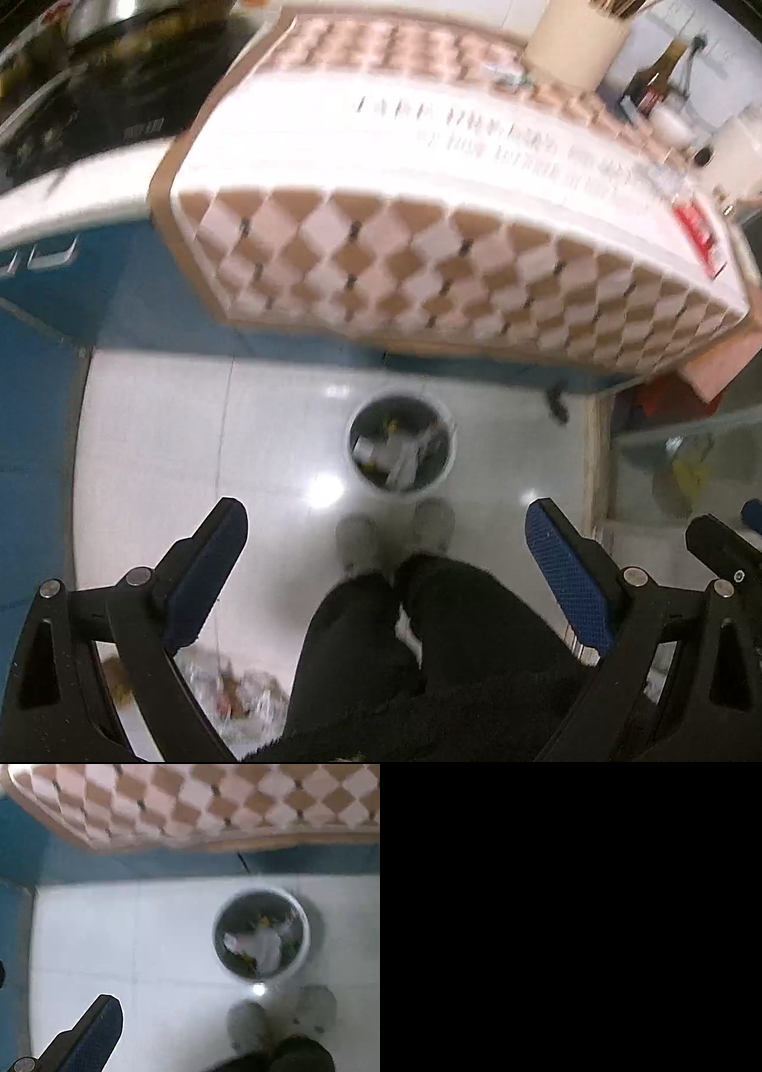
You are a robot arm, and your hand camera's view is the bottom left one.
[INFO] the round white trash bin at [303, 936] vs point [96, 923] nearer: The round white trash bin at [303, 936].
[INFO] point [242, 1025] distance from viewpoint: 91 cm.
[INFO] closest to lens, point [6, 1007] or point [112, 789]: Point [112, 789].
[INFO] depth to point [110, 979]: 119 cm.
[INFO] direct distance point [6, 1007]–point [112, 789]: 116 cm.
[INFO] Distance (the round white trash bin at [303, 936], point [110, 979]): 77 cm.
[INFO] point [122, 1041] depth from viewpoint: 113 cm.
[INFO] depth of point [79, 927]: 128 cm.
